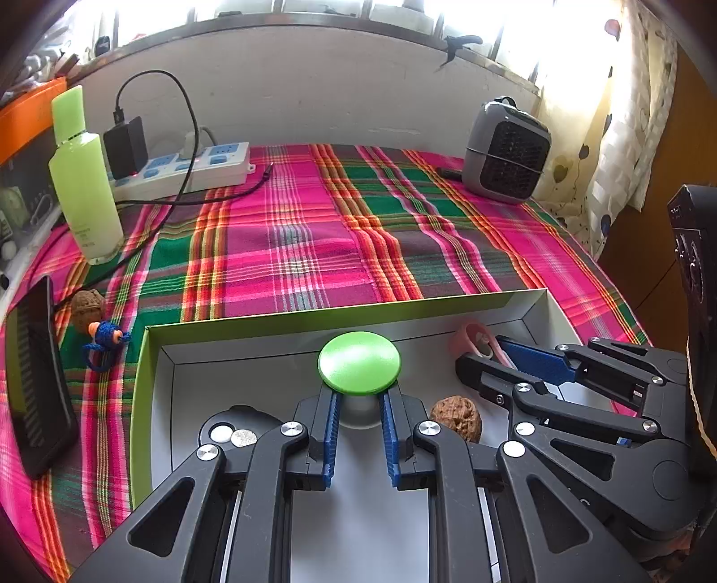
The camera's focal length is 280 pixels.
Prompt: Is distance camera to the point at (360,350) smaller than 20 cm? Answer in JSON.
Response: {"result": true}

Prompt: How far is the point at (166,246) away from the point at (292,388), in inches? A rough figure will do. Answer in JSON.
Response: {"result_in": 6}

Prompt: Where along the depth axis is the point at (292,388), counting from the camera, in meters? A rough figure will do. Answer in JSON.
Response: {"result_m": 0.13}

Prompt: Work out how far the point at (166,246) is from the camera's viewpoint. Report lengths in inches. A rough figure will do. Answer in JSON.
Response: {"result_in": 7}

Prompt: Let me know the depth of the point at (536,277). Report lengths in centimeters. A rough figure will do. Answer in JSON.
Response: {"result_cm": 22}

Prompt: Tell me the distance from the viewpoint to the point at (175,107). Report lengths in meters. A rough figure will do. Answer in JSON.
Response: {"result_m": 0.28}

